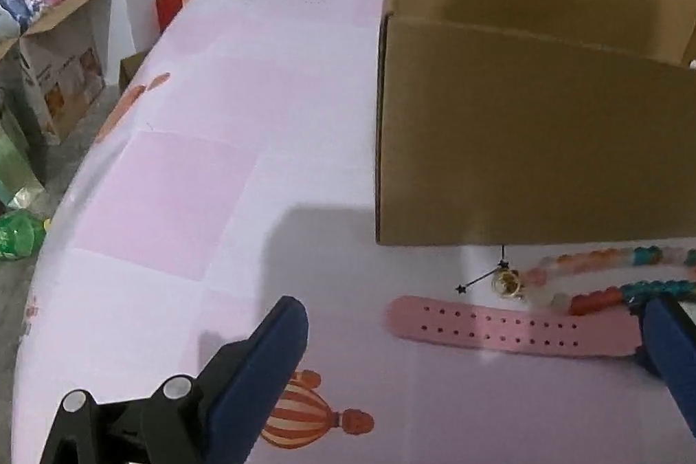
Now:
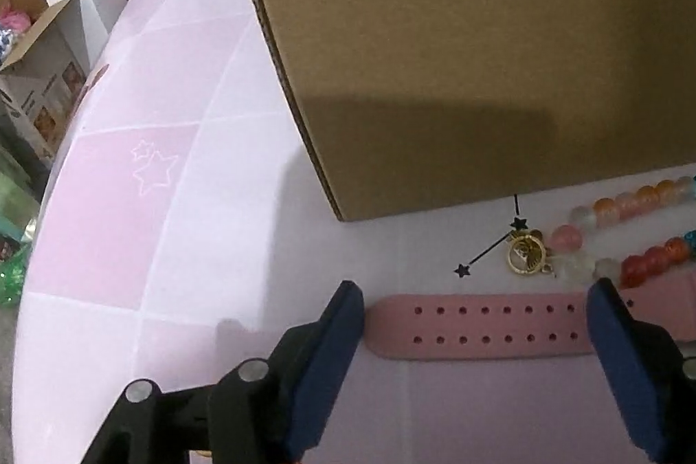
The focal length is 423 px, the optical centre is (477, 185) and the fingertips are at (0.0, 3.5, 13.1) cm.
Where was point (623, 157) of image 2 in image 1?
[590, 230]
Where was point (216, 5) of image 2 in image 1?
[275, 49]
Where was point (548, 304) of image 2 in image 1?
[517, 319]
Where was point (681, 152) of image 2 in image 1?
[635, 231]
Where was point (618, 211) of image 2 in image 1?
[575, 264]
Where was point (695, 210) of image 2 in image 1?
[632, 271]
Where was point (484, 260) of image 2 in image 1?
[477, 284]
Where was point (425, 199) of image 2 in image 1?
[444, 238]
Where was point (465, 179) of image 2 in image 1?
[472, 228]
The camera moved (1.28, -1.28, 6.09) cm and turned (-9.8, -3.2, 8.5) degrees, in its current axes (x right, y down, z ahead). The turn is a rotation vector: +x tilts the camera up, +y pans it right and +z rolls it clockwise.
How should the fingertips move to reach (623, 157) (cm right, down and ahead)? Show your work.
Same point in image 1: (590, 230)
Lens distortion: too large to triangulate
Estimated depth ≈ 14.8 cm
Right of the camera ≈ 5.4 cm
Down from the camera ≈ -1.0 cm
Offset = (right, down, depth) - fingertips = (5.4, -1.0, 14.8) - (0.0, 3.5, 13.1) = (5.4, -4.5, 1.7) cm
Would the fingertips close on that exact spot? no
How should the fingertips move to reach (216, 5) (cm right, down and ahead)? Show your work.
Same point in image 1: (275, 49)
Lens distortion: too large to triangulate
Estimated depth ≈ 23.7 cm
Right of the camera ≈ -18.4 cm
Down from the camera ≈ -12.7 cm
Offset = (right, down, depth) - fingertips = (-18.4, -12.7, 23.7) - (0.0, 3.5, 13.1) = (-18.4, -16.2, 10.6) cm
Would the fingertips close on that exact spot? no
